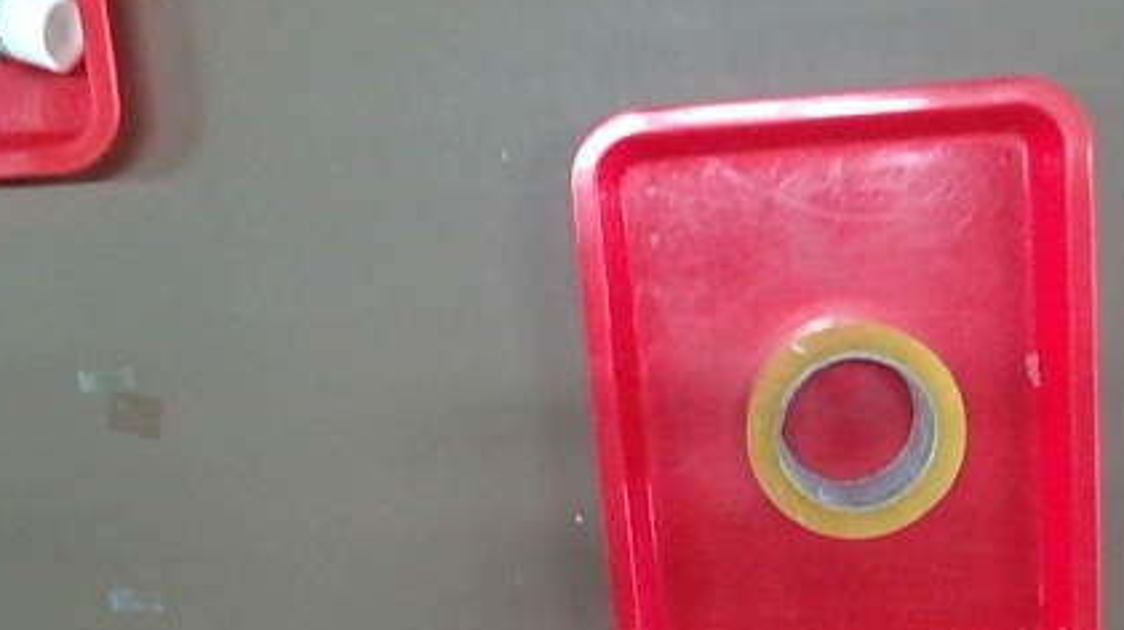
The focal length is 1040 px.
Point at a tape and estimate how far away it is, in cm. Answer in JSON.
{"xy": [887, 500], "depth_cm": 53.3}
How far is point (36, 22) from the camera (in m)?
0.507
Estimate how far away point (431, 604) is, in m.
0.600
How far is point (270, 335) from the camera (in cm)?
57.5
